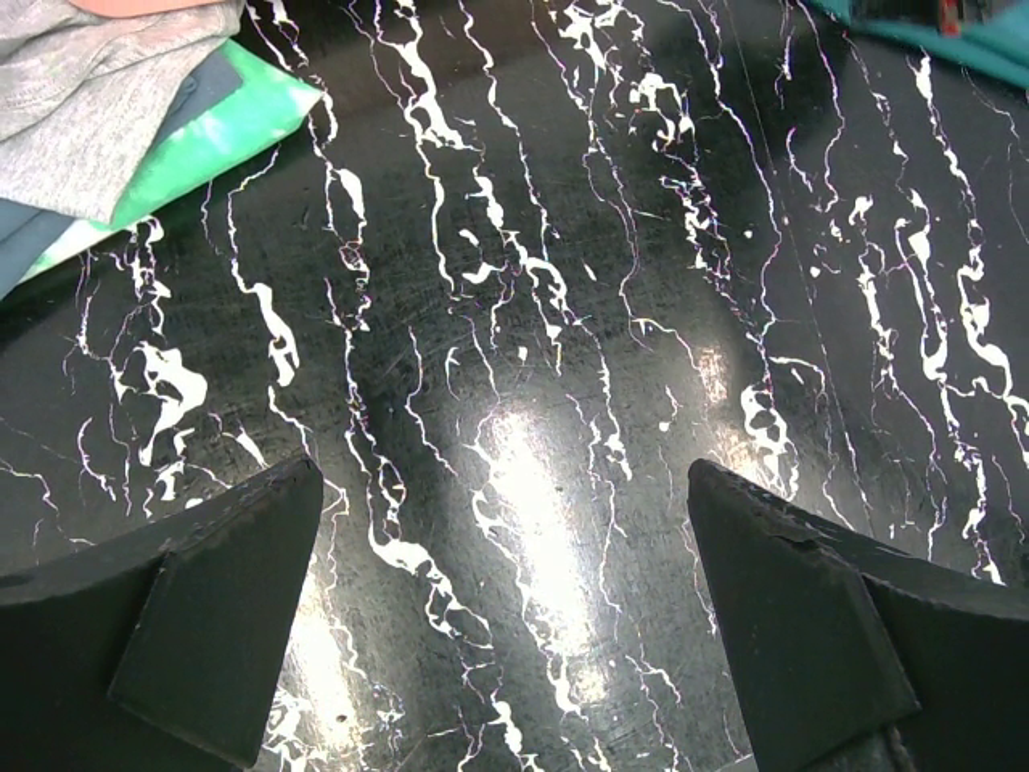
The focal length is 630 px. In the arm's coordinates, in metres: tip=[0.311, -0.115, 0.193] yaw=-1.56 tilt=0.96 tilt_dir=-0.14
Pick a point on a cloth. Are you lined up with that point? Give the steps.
Cloth: at (90, 81)
Spot straight below the gripper: (438, 455)
Gap right in the picture ≈ -0.153 m
Gap up in the picture ≈ 0.154 m
Picture right, in the arm's axes = (cos(yaw), sin(yaw)) = (cos(-1.56), sin(-1.56)) = (0.011, -1.000)
Picture up, in the arm's axes = (-sin(yaw), cos(yaw)) = (1.000, 0.011)
Move = gap right · picture right + gap up · picture up = -0.153 · (0.011, -1.000) + 0.154 · (1.000, 0.011) = (0.152, 0.155) m
Target = tip + move = (0.311, -0.115) + (0.152, 0.155) = (0.463, 0.040) m
Distance to move = √(0.152² + 0.155²) = 0.217 m
Lined up (within 0.02 m)? 0.217 ≥ 0.02, so no
